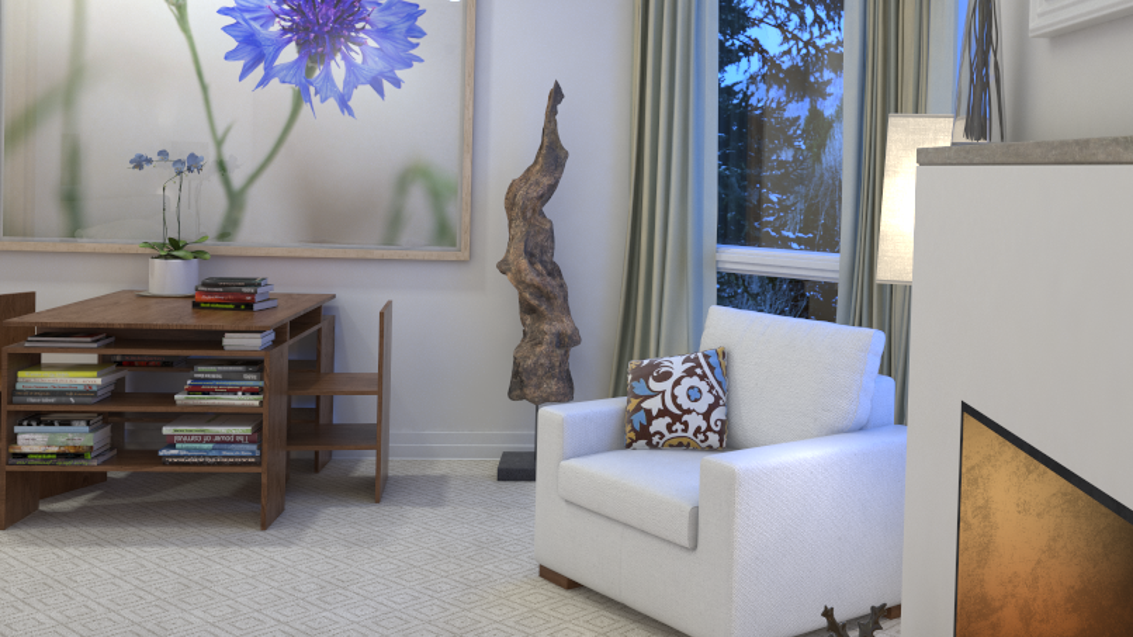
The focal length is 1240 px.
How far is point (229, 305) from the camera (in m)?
4.003
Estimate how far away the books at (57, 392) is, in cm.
365.2
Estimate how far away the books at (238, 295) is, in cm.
400.7
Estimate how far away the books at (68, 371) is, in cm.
365.9
